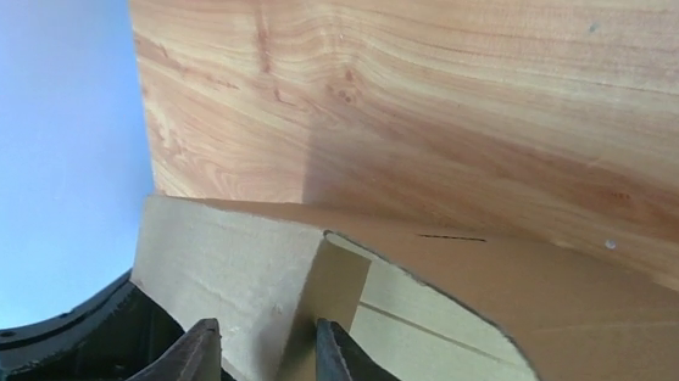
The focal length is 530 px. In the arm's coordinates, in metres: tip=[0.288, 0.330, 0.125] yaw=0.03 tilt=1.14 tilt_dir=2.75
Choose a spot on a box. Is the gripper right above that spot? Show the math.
Box: at (506, 324)
Where the gripper would land: (325, 306)
Error right in the picture ≈ 0.056 m
Error up in the picture ≈ 0.024 m (measured parallel to the ground, though from here the point appears below the landing spot)
Picture right, in the arm's axes = (cos(yaw), sin(yaw)) = (cos(0.03), sin(0.03)) = (1.000, 0.030)
Picture up, in the arm's axes = (-sin(yaw), cos(yaw)) = (-0.030, 1.000)
Move = error right × picture right + error up × picture up = 0.056 × (1.000, 0.030) + 0.024 × (-0.030, 1.000) = (0.055, 0.026) m
New position = tip + move = (0.288, 0.330) + (0.055, 0.026) = (0.343, 0.356) m
Length of the move = √(0.055² + 0.026²) = 0.061 m
Lined up (within 0.02 m)? 0.061 ≥ 0.02, so no
